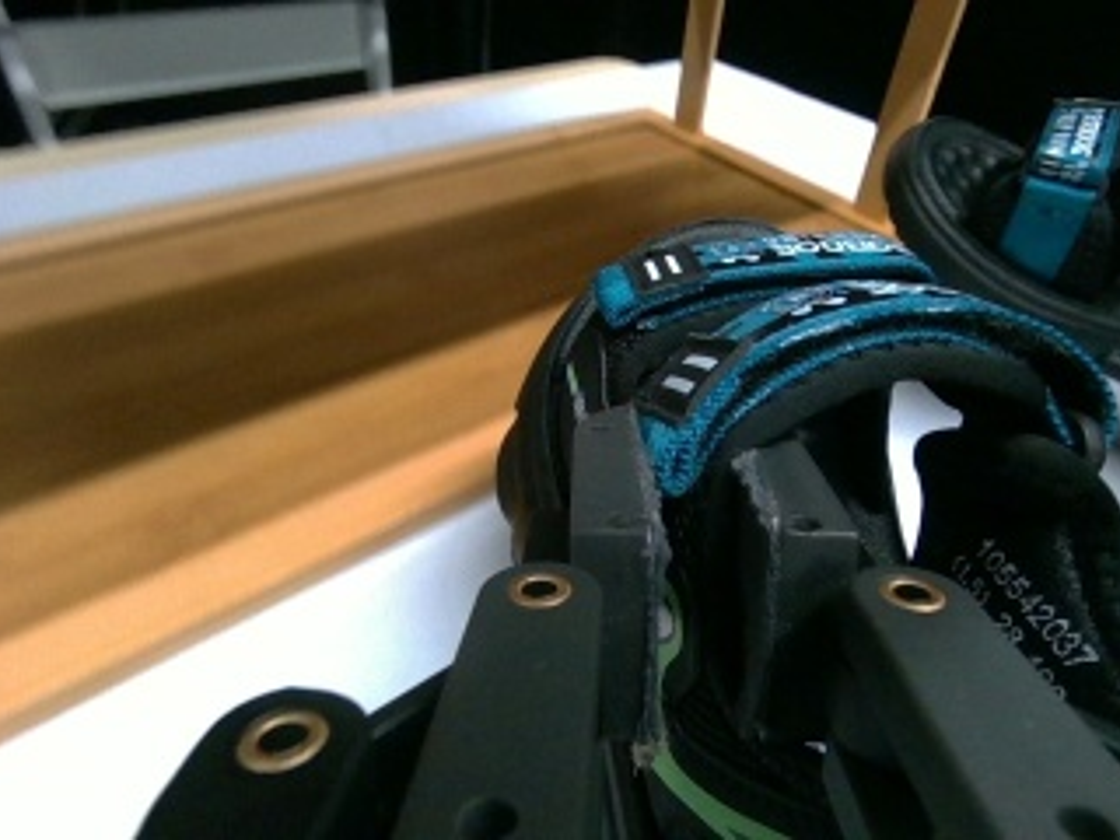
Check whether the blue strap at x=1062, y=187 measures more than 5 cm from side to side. No.
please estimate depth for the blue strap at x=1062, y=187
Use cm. 23.6 cm.
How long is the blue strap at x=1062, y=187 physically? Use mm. 57 mm.
